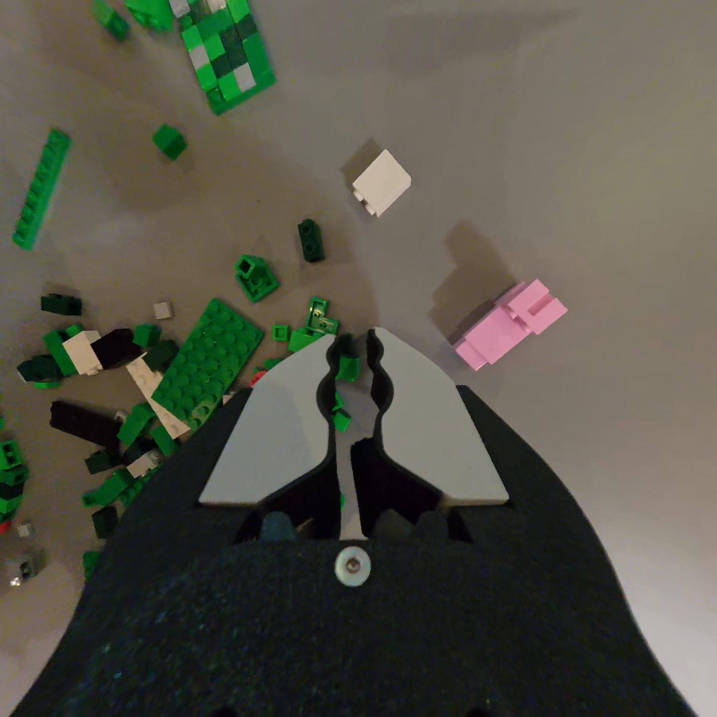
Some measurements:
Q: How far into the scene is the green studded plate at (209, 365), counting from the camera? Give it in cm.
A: 15.3 cm
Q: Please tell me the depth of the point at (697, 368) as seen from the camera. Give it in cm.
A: 12.5 cm
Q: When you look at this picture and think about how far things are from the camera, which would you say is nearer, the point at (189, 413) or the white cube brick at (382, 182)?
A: the white cube brick at (382, 182)
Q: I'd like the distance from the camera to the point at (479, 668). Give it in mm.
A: 40 mm
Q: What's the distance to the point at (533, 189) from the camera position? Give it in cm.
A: 12.6 cm
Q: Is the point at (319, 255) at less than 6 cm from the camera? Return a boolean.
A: false
